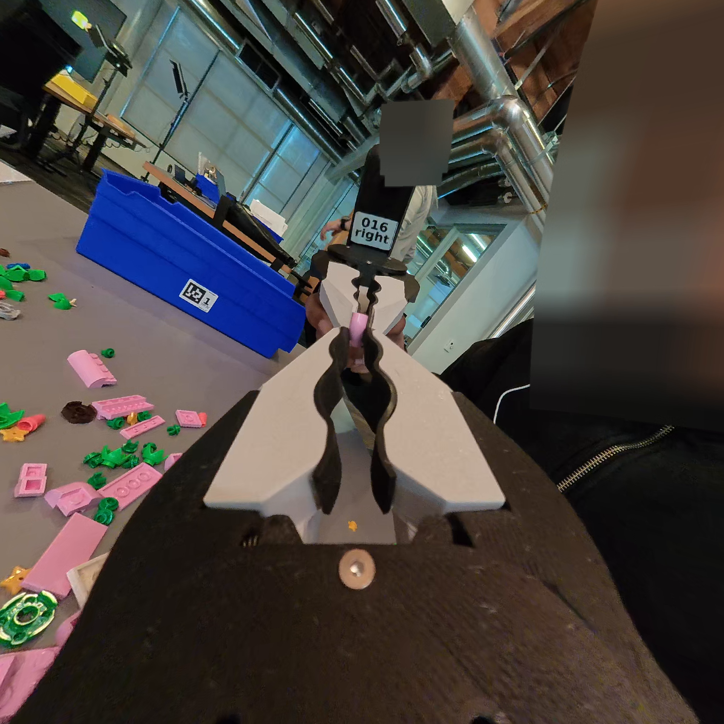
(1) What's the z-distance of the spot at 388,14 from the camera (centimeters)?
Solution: 218.2
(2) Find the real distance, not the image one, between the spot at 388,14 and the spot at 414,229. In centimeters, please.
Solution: 178.9
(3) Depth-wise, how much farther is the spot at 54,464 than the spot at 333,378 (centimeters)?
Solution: 5.5
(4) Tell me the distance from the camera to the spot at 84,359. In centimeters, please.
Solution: 21.9
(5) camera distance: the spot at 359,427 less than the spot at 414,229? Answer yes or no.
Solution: yes
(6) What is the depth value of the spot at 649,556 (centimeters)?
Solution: 20.2
